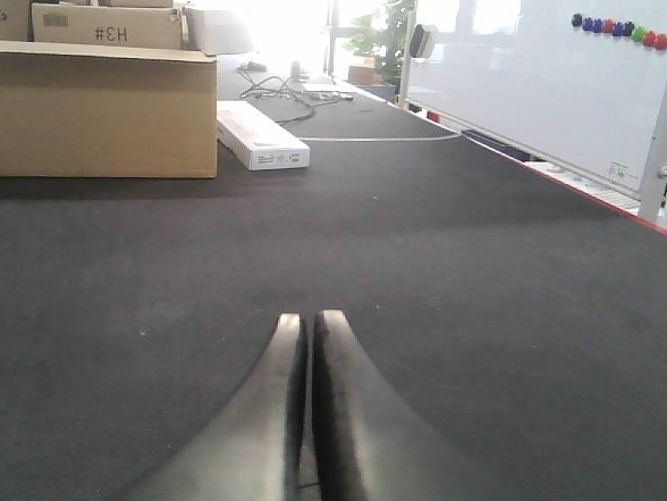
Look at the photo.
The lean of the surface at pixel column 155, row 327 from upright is 90°.
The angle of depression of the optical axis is 24°.
